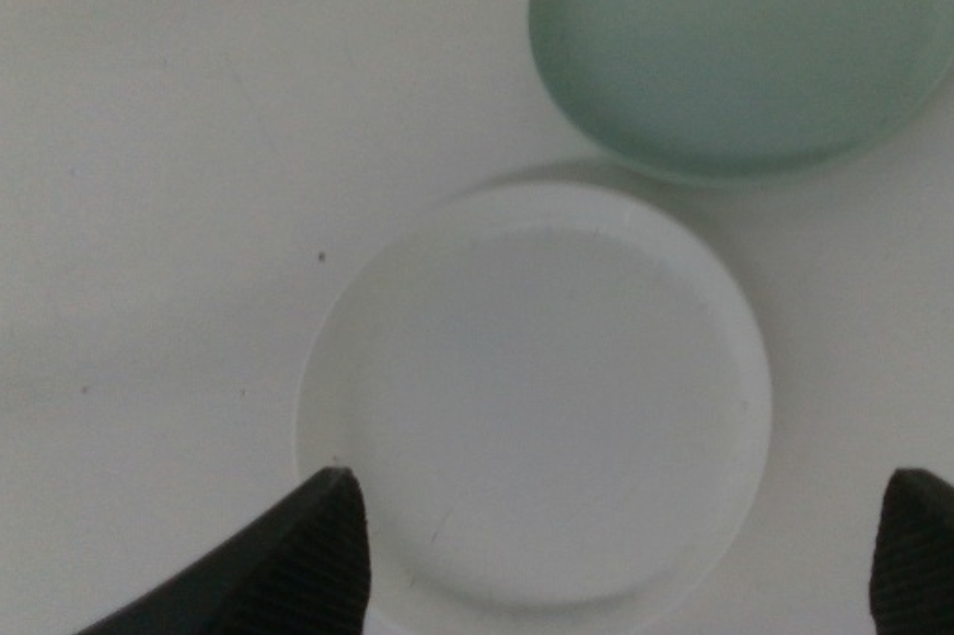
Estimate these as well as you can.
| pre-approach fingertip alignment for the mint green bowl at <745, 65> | right: 0.066 m, up: 0.043 m |
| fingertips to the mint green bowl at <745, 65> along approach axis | 0.275 m |
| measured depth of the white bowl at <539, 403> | 0.336 m |
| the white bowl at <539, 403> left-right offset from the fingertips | left: 0.021 m |
